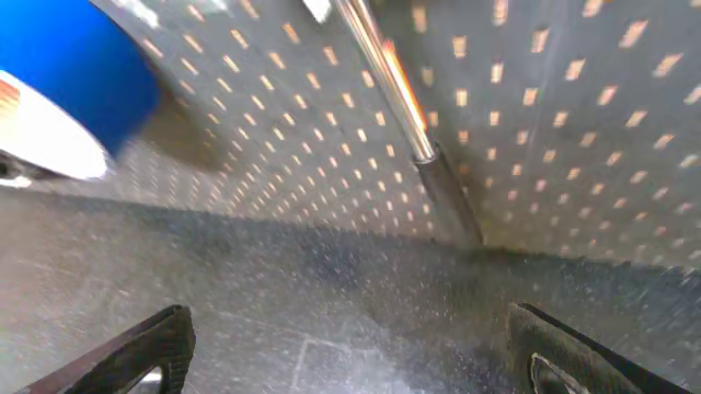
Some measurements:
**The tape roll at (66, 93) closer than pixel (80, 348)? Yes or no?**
Yes.

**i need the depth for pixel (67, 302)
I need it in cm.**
39.9 cm.

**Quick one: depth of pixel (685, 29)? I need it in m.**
0.103 m.

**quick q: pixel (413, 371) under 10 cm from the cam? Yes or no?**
No.

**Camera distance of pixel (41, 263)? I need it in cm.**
44.4 cm.

